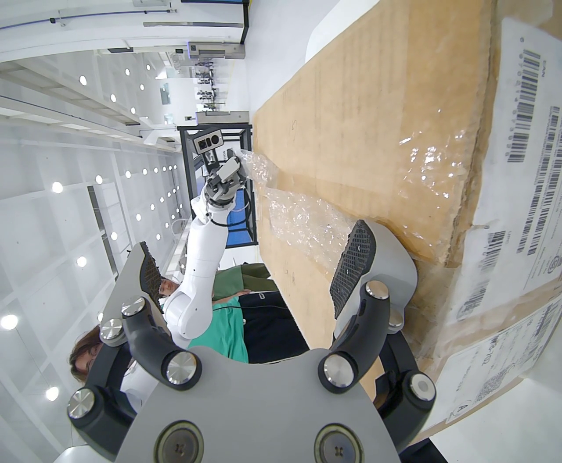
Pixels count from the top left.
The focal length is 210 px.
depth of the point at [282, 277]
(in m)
Its depth is about 0.279 metres.

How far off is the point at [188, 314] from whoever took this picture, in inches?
About 21.5 inches from the camera.

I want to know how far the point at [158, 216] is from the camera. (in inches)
Somewhere near 224.8 inches.

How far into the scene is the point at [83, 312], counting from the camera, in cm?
Around 343.9 centimetres.

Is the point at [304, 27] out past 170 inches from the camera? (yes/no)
no

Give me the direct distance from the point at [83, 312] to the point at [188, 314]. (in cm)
Close to 426.6 centimetres.

